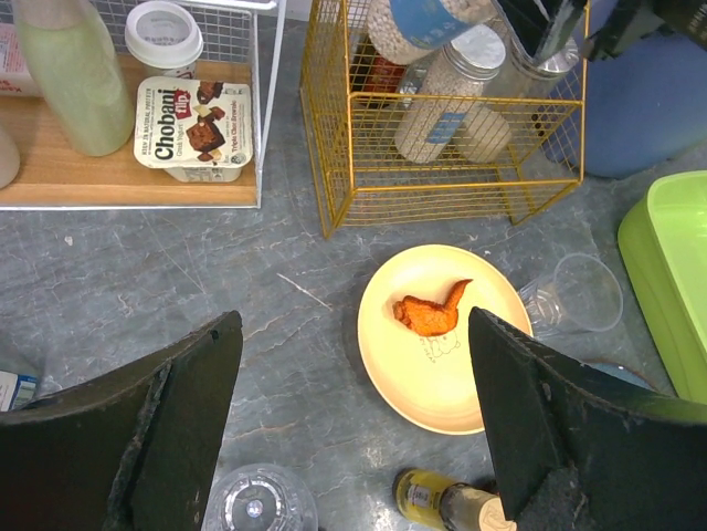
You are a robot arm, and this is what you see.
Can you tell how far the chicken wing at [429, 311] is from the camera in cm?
45.3 centimeters.

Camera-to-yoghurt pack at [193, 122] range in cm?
43.0 centimeters.

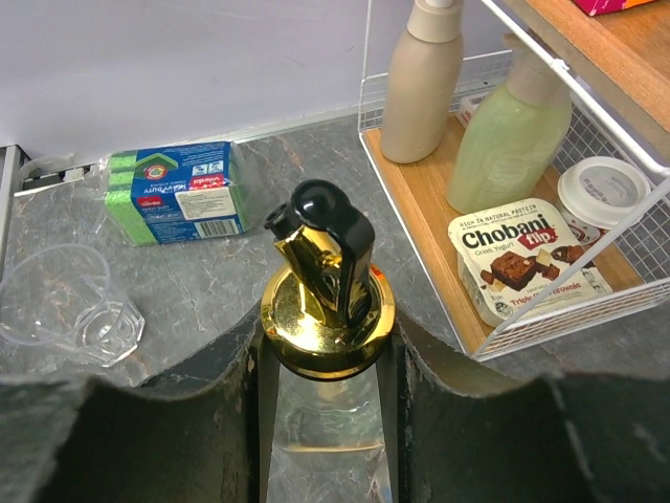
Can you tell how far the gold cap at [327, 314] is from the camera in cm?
10.3 centimeters.

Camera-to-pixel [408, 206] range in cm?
43.9 centimeters.

